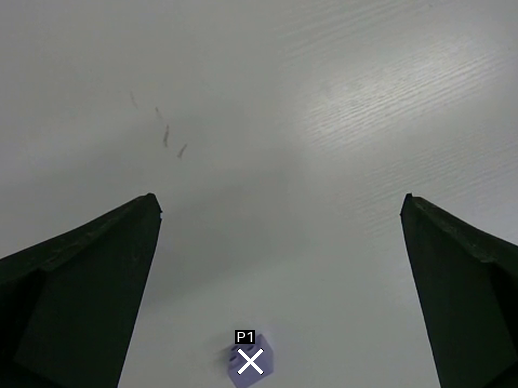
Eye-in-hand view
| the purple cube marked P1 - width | 40 millimetres. |
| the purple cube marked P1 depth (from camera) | 331 millimetres. |
